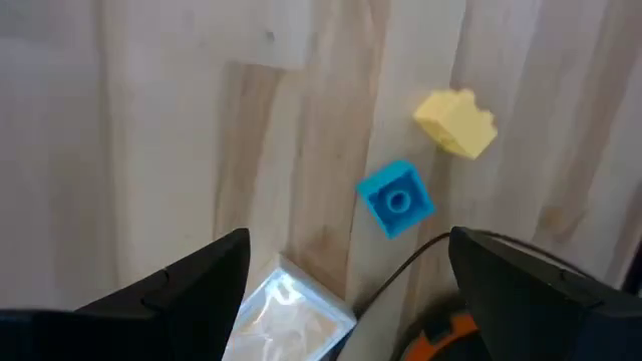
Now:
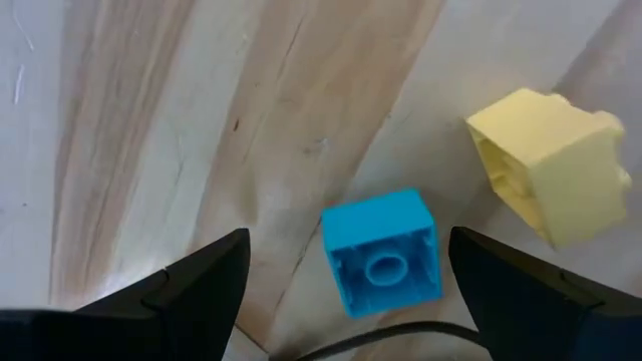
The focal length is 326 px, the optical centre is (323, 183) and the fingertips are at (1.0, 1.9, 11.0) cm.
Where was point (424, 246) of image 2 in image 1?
[413, 180]
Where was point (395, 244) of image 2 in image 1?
[398, 184]
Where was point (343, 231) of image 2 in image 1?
[370, 185]
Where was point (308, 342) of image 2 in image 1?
[372, 287]
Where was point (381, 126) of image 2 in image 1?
[370, 136]
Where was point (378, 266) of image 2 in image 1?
[394, 200]
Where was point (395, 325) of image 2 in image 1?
[425, 244]
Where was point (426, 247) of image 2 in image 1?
[414, 180]
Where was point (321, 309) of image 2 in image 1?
[374, 254]
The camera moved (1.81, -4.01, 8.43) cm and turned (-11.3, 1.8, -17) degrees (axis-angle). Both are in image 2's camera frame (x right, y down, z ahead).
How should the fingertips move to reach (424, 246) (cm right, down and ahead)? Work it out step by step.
Match in image 1: (413, 180)
Lens distortion: small
With the camera's turn undone = (413, 180) rotated by (11.3, -1.8, 17) degrees = (410, 141)
Shift in y = 141 − 246 = -105 px
Pixels from centre = 141 − 183 = -42 px
Depth = (focal length × move down − pixels from centre × move ahead) ÷ shift = (326 × (-4.01) − (-42) × 8.43) ÷ (-105) = (-1307.26 − (-354.06)) ÷ (-105) = -953.2 ÷ (-105) = 9.1 cm
Right of the camera = (x − centre x) × depth ÷ focal length = (424 − 323) × 9.1 ÷ 326 = 2.8 cm
Down from the camera = (y − centre y) × depth ÷ focal length = (246 − 183) × 9.1 ÷ 326 = 1.8 cm
Offset = (right, down, depth) − fingertips = (2.8, 1.8, 9.1) − (1.0, 1.9, 11.0) = (1.8, -0.1, -1.9) cm
Between the fingers? yes
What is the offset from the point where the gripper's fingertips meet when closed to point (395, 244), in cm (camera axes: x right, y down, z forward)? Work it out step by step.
Match in image 1: (398, 184)
Lens distortion: small
With the camera's turn undone = (398, 184) rotated by (11.3, -1.8, 17) degrees = (394, 141)
Shift in y = 141 − 244 = -103 px
Pixels from centre = 141 − 183 = -42 px
Depth = (focal length × move down − pixels from centre × move ahead) ÷ shift = (326 × (-4.01) − (-42) × 8.43) ÷ (-103) = (-1307.26 − (-354.06)) ÷ (-103) = -953.2 ÷ (-103) = 9.3 cm
Right of the camera = (x − centre x) × depth ÷ focal length = (395 − 323) × 9.3 ÷ 326 = 2.1 cm
Down from the camera = (y − centre y) × depth ÷ focal length = (244 − 183) × 9.3 ÷ 326 = 1.7 cm
Offset = (right, down, depth) − fingertips = (2.1, 1.7, 9.3) − (1.0, 1.9, 11.0) = (1.1, -0.2, -1.7) cm
Between the fingers? yes
